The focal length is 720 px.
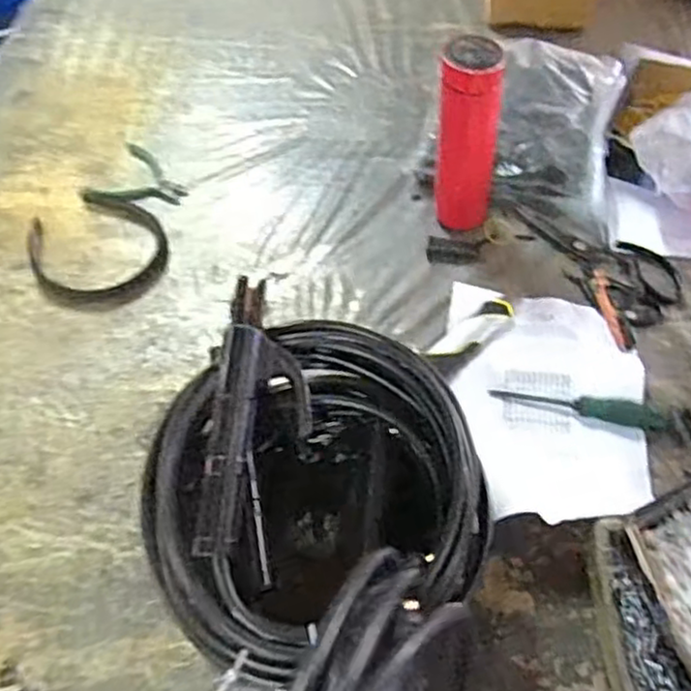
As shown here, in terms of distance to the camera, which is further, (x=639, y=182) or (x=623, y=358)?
(x=639, y=182)

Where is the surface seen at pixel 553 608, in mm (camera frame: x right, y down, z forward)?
(184, 229, 627)

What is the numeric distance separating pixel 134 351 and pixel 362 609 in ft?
1.79

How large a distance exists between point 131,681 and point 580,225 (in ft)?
2.11

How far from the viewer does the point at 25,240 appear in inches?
34.93

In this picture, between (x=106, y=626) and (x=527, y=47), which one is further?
(x=527, y=47)

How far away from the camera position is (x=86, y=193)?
0.92 meters

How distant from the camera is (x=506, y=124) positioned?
2.865 feet

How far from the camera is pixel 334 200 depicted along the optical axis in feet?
2.93

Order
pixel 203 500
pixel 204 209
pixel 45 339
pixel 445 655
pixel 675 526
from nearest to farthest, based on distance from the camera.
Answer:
1. pixel 445 655
2. pixel 203 500
3. pixel 675 526
4. pixel 45 339
5. pixel 204 209

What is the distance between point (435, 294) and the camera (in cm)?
80.1

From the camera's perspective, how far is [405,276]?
824 mm

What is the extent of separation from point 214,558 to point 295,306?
375 millimetres

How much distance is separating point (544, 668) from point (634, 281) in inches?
17.05

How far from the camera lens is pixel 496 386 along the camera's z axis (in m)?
0.74

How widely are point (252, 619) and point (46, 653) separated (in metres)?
0.26

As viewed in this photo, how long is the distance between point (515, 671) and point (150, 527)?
1.044 ft

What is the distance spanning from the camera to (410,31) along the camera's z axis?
42.75 inches

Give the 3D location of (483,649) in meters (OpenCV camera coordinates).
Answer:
(0.119, 0.255, 0.613)

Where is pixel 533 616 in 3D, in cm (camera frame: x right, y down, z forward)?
(16.6, 23.5, 62.5)

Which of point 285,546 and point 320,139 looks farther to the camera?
point 320,139

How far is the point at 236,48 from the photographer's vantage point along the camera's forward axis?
108.5 centimetres

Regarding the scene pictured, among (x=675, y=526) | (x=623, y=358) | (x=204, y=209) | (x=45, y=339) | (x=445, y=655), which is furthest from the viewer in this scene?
(x=204, y=209)
